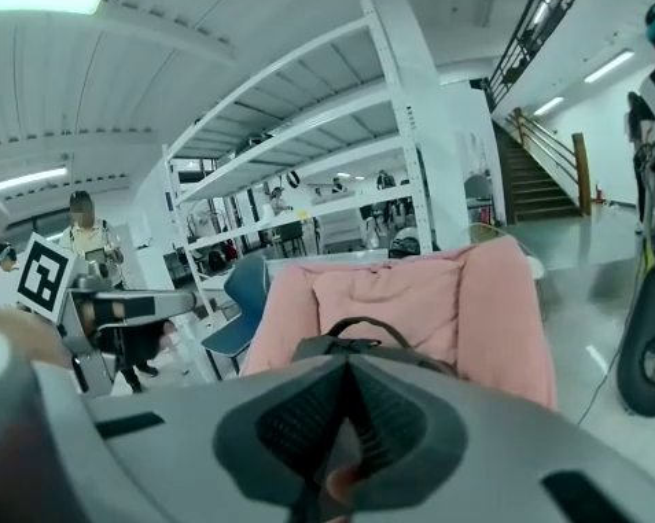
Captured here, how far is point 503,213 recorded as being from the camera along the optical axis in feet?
7.722

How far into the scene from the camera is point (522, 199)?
2.461 m

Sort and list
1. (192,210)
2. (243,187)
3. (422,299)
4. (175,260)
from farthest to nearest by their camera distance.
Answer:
(192,210)
(175,260)
(243,187)
(422,299)

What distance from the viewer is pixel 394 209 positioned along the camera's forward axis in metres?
3.980

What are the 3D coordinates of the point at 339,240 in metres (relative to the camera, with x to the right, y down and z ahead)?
(0.124, -0.209, 2.088)

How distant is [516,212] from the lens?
250.7 cm

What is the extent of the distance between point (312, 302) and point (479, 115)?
357.2 cm

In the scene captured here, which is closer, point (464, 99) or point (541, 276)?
point (541, 276)

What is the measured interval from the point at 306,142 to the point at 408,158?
2.226 feet

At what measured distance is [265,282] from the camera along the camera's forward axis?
4.097ft

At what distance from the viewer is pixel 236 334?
1230mm

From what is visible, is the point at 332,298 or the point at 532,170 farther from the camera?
the point at 532,170

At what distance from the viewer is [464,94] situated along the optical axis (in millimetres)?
2261

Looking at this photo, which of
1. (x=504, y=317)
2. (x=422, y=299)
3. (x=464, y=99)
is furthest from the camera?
(x=464, y=99)

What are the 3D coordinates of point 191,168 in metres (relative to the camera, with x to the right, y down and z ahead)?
(-3.701, -2.442, 4.809)

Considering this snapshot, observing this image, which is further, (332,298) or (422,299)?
(332,298)

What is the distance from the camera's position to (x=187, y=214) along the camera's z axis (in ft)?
15.111

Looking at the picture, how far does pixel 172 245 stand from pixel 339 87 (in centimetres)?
472.4

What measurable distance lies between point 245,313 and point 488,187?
286.9cm

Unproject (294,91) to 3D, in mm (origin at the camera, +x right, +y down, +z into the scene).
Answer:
(-245, -1129, 1137)

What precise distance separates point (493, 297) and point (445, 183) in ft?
3.249

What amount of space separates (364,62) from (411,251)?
117.8 cm

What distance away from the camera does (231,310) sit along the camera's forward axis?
2363mm
